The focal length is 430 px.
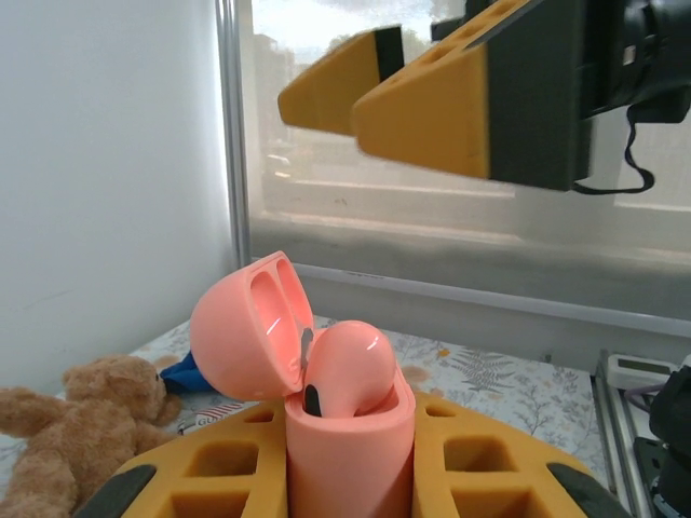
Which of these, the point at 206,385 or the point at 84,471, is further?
the point at 206,385

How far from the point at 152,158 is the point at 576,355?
33.33 inches

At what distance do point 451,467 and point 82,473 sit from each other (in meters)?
0.443

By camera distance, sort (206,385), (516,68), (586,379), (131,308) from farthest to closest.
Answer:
(131,308), (586,379), (206,385), (516,68)

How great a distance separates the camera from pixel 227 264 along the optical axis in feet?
3.194

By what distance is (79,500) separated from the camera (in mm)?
377

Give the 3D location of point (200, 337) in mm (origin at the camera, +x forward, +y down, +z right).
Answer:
(69, 13, -23)

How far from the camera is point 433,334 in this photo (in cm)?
88.2

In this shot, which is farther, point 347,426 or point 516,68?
point 516,68

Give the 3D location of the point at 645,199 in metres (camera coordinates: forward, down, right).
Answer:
(0.680, -0.097, 0.491)

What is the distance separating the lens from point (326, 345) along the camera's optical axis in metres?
0.071

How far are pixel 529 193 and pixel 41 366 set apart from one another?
833mm

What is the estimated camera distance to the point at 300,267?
3.190 feet

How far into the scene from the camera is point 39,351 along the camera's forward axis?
0.618 metres

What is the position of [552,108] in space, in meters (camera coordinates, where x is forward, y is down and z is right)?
(0.120, -0.043, 0.060)

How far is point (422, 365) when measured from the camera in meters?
0.684

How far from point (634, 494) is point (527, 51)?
1.731 ft

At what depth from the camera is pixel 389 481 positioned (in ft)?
0.206

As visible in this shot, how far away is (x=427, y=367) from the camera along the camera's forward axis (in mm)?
680

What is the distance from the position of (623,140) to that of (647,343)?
0.347 metres

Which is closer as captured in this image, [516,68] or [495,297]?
[516,68]

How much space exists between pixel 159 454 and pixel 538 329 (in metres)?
0.840

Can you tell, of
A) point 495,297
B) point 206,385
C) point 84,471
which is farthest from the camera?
point 495,297
